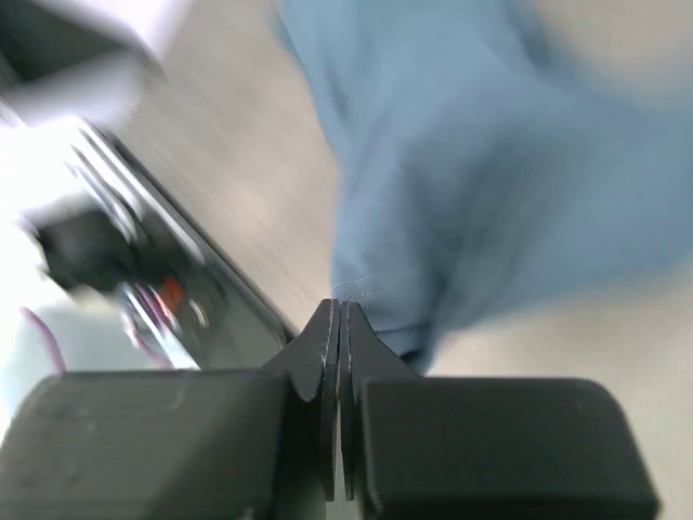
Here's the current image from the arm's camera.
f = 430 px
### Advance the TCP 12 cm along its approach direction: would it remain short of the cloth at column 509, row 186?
yes

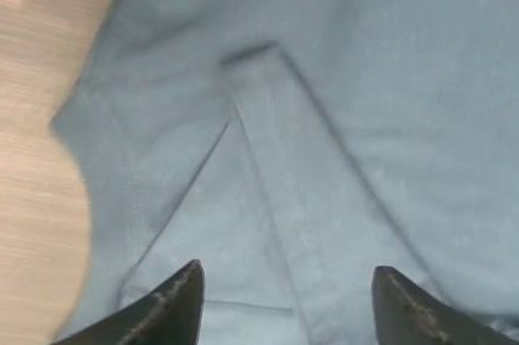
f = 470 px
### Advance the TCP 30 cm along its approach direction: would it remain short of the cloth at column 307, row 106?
no

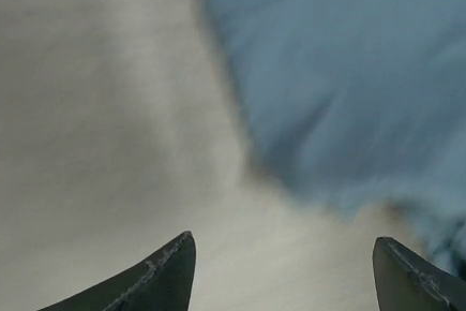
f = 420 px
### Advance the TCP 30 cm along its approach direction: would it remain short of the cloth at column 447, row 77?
no

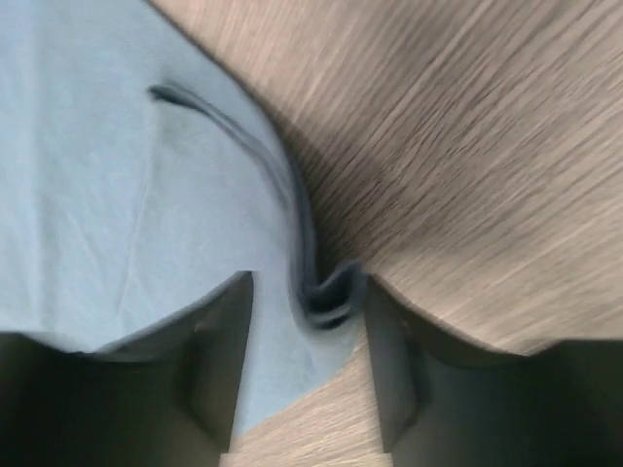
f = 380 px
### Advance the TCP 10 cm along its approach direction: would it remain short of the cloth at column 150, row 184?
no

